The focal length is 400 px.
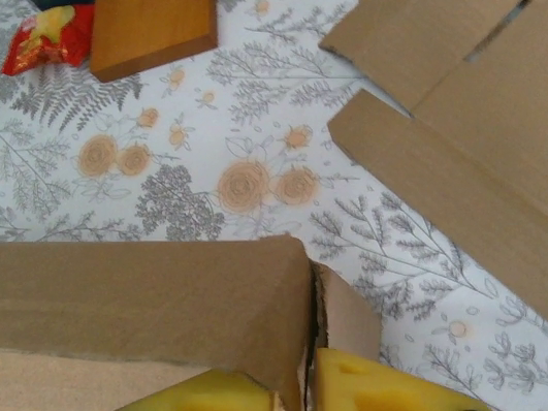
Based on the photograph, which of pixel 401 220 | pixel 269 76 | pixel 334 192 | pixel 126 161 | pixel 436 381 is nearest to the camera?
pixel 436 381

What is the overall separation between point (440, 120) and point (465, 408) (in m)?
0.231

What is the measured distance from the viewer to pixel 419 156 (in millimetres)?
259

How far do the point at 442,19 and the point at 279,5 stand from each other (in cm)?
13.9

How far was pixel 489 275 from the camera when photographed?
0.230 meters

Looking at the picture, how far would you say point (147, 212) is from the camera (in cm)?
32.5

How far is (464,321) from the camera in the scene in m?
0.227

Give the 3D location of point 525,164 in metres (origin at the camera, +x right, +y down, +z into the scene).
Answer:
(0.151, -0.025, 0.234)

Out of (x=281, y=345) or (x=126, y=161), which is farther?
(x=126, y=161)

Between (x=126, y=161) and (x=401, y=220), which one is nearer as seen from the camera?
(x=401, y=220)

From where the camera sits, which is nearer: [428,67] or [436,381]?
[436,381]

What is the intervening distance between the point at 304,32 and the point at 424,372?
0.867 feet

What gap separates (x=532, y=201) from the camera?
0.228 metres

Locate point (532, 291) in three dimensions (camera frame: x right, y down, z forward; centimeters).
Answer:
(14.5, 4.8, 21.7)

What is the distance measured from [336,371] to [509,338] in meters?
0.189

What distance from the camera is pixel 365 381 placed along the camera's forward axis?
72 mm

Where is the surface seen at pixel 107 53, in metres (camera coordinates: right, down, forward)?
(-0.149, -0.136, 0.370)

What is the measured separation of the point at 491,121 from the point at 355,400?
235mm

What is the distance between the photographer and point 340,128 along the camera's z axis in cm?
28.8

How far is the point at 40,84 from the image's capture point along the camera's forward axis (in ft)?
1.368

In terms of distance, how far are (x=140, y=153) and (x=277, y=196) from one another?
0.132m

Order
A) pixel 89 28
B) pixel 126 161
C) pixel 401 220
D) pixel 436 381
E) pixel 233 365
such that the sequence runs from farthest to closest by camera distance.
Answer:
1. pixel 89 28
2. pixel 126 161
3. pixel 401 220
4. pixel 436 381
5. pixel 233 365

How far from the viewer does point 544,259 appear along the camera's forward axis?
0.218 metres
